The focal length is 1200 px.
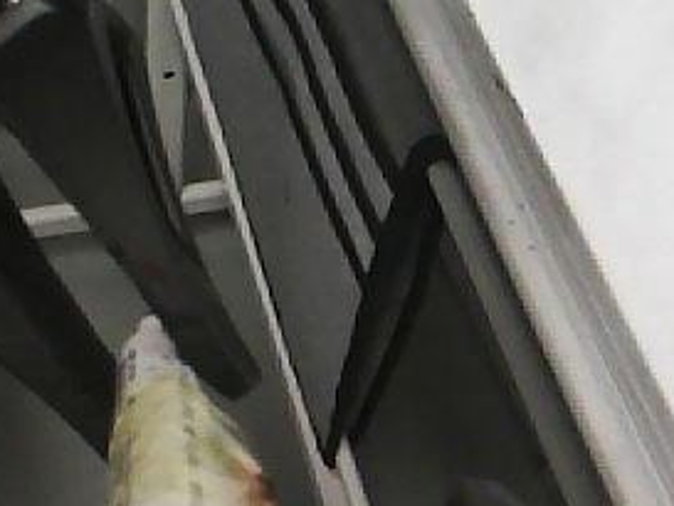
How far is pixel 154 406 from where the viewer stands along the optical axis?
0.14m

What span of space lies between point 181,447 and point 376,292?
42.1 cm

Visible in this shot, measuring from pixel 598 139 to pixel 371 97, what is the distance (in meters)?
0.20

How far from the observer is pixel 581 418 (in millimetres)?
279

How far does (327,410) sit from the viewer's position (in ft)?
2.21

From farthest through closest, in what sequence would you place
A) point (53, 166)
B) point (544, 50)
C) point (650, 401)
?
point (544, 50), point (650, 401), point (53, 166)

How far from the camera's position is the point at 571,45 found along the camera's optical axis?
1.020ft

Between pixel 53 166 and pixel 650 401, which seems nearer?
pixel 53 166

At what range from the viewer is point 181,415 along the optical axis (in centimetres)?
13.7

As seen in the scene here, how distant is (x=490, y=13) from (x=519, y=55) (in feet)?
0.06

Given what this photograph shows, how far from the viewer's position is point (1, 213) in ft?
0.60

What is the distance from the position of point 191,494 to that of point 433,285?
1.281ft

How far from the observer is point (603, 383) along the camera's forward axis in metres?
0.28

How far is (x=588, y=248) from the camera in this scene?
0.29 m

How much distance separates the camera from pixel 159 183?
179 mm

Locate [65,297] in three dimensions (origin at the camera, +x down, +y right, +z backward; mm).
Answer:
(7, -43, -187)

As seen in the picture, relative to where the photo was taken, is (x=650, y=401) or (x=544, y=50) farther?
(x=544, y=50)

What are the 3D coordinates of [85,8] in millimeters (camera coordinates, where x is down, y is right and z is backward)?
(-36, -36, -173)

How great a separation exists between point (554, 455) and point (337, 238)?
29.0 centimetres

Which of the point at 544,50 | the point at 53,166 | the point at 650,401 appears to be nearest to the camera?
the point at 53,166

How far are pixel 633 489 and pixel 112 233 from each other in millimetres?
142

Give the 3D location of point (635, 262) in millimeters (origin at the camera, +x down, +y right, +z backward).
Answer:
(2, 67, -285)
